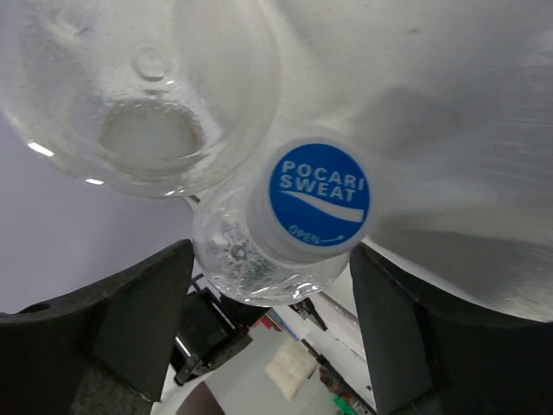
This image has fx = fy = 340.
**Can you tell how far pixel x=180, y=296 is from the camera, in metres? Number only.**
0.133

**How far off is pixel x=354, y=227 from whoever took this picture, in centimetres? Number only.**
9.4

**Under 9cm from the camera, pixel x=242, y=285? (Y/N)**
N.

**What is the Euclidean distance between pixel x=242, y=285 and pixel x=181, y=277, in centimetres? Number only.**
2.8

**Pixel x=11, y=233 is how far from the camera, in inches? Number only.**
20.7

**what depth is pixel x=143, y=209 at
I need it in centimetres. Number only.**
62.9

